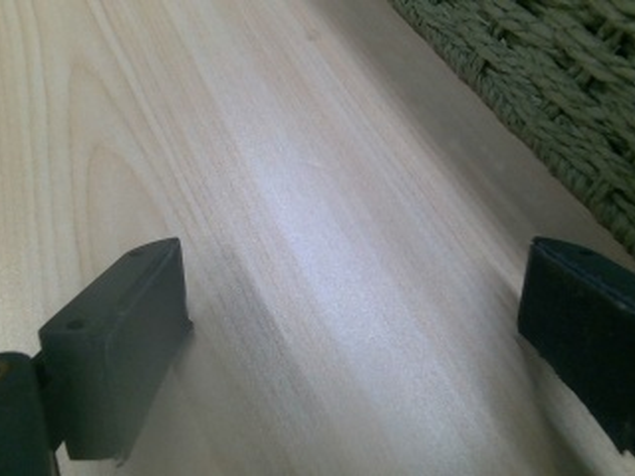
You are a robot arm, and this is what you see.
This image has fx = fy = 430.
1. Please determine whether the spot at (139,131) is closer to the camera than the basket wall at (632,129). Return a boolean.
false
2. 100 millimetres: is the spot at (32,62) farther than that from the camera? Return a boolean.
true
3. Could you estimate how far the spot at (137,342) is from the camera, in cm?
6.9 centimetres
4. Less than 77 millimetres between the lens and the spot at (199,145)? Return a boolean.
false
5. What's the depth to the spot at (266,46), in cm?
15.1 centimetres
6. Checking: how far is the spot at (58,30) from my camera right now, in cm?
15.6 centimetres
